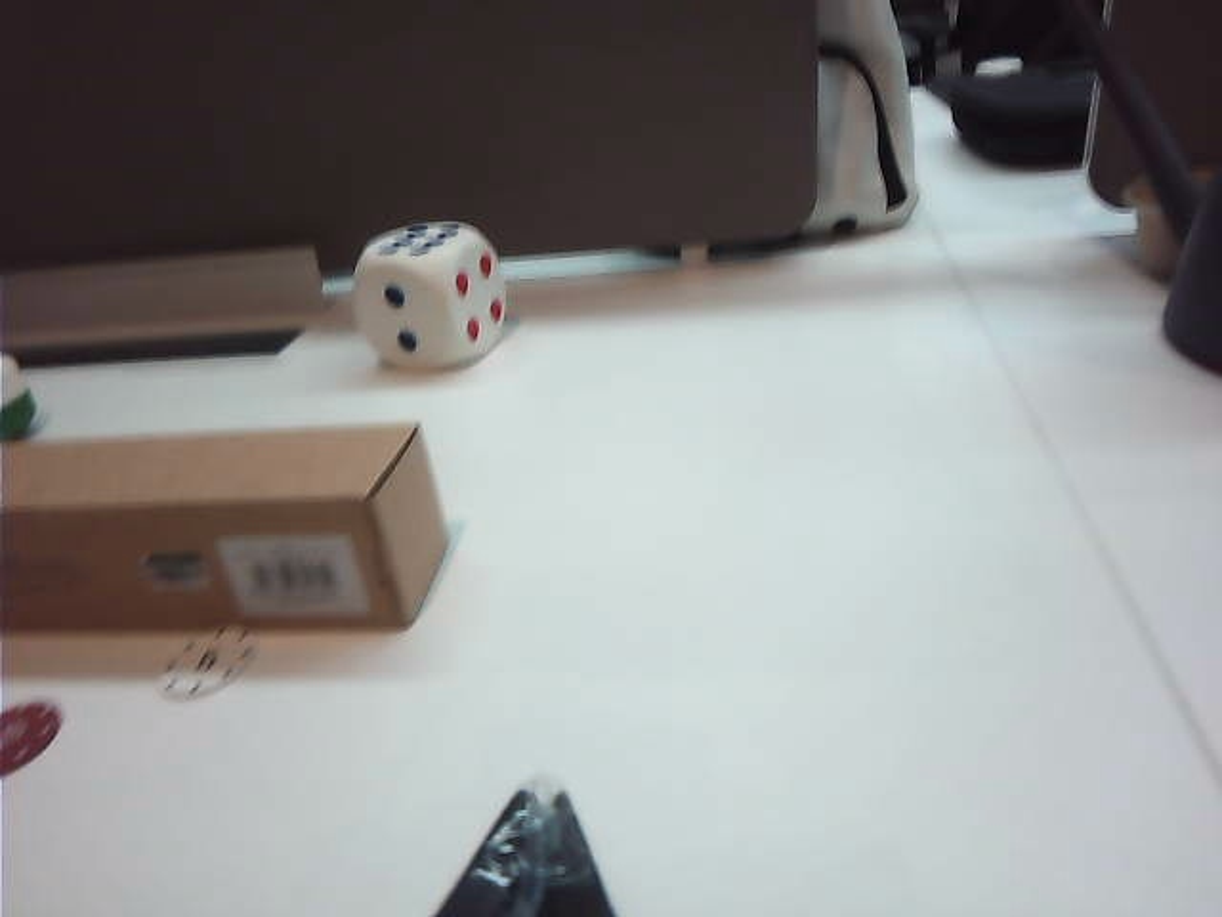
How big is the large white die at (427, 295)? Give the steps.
Actual size ≈ 10.6 cm
Edge pixels: (354, 303), (504, 288)
Size in the image = sqrt((504 - 354)^2 + (303 - 288)^2) = 151 px
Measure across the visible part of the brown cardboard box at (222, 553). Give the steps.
Actual size ≈ 8.5 cm
Edge pixels: (222, 435), (223, 622)
Size in the image = sqrt((223 - 222)^2 + (622 - 435)^2) = 187 px
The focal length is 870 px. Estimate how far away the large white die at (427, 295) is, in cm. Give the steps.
Distance from the camera = focal length * actual size / size in the image = 870 * 10.6 / 151 = 61.1 cm
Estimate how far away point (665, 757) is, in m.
0.30
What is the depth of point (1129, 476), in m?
0.41
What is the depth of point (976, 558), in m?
0.37
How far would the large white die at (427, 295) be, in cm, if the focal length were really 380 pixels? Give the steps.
Distance from the camera = focal length * actual size / size in the image = 380 * 10.6 / 151 = 26.7 cm
